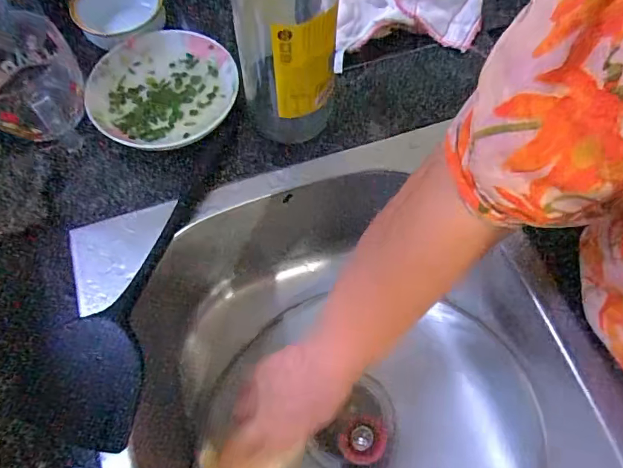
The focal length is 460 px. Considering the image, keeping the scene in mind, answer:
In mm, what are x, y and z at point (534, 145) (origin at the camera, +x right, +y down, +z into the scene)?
(95, -38, 195)

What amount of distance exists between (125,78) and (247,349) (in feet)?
1.09

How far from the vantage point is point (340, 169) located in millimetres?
453

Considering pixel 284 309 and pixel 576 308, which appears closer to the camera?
pixel 576 308

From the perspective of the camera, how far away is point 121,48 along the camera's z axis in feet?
1.66

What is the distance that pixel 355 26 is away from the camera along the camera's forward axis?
0.50 metres

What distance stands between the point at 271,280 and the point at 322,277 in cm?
6.2

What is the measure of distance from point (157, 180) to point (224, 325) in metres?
0.19

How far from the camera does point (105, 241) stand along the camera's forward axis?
422 millimetres

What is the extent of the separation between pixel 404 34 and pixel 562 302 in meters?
0.33

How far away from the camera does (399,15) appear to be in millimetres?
505

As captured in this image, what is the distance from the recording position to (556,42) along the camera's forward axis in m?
0.18

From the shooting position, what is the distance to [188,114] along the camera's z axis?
0.47 meters

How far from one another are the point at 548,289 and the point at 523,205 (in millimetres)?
215

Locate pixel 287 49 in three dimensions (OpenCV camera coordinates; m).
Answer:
(-0.018, -0.140, 0.346)

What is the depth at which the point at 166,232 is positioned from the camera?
1.416 ft

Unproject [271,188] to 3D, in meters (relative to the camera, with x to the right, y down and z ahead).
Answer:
(-0.039, -0.044, 0.444)

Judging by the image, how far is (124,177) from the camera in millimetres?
445

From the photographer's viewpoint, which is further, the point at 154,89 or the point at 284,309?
the point at 284,309

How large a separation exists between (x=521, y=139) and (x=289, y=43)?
208 mm

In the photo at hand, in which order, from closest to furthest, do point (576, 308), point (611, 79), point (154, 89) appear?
1. point (611, 79)
2. point (576, 308)
3. point (154, 89)

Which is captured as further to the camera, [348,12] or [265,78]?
[348,12]

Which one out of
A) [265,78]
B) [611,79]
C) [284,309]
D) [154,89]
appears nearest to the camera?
[611,79]
